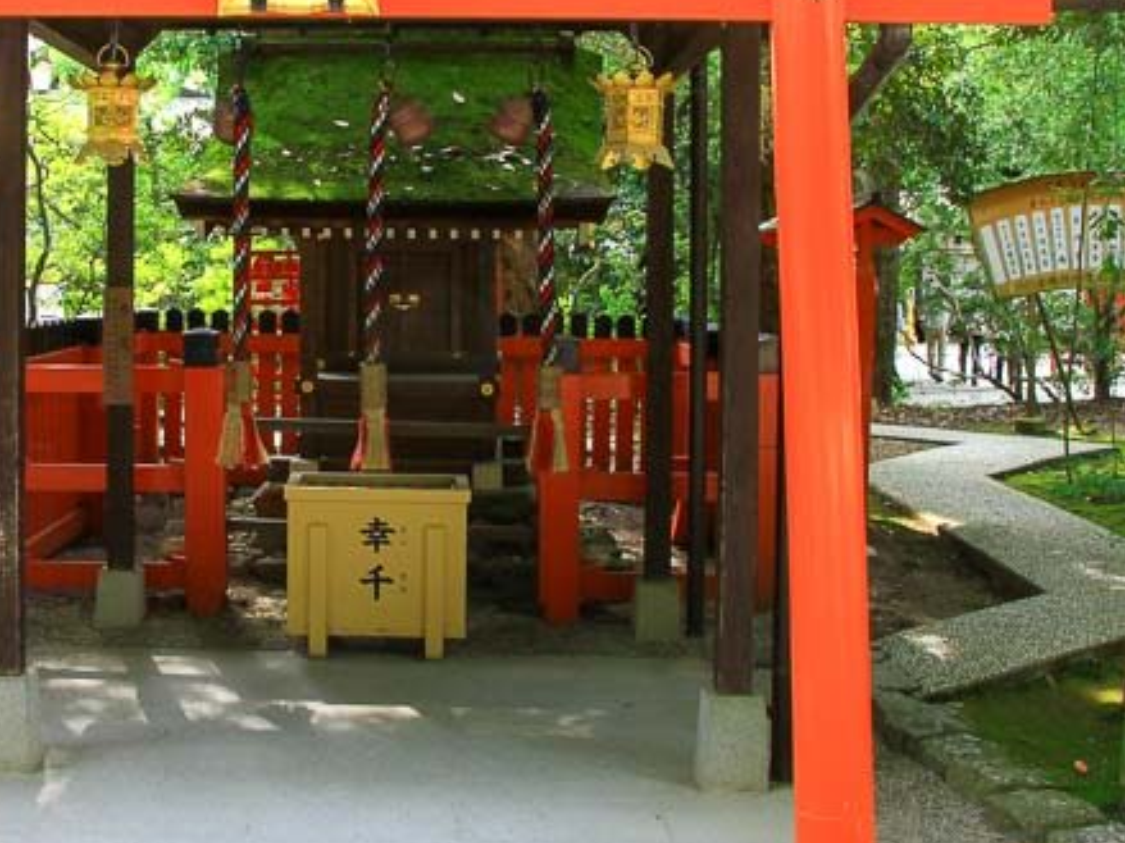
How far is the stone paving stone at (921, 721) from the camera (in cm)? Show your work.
Opposite edges: (878, 728), (966, 729)
Physical size ≈ 37.1 cm
Size in pixels = √((966 - 878)² + (729 - 728)²) = 88 px
Focal length ≈ 1580 px
Distance = focal length × physical size / size in pixels = 1580 × 37.1 / 88 = 666.1 cm
